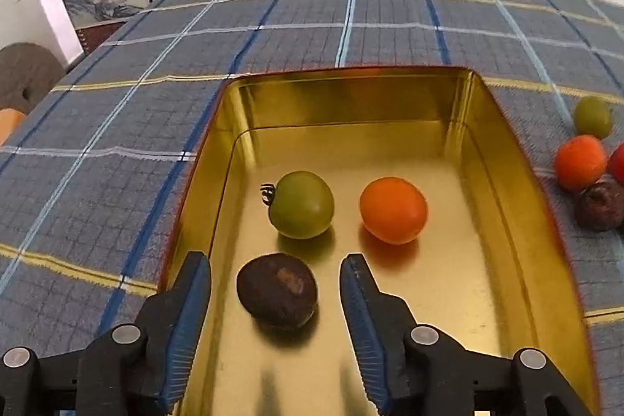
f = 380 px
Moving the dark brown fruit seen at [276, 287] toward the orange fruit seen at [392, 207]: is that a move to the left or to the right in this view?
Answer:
Right.
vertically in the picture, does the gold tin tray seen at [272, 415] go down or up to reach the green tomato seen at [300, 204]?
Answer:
Up.
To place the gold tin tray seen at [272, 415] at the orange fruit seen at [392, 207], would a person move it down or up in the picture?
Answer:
Up.
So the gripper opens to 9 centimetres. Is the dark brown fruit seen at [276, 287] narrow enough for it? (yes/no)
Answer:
Yes.
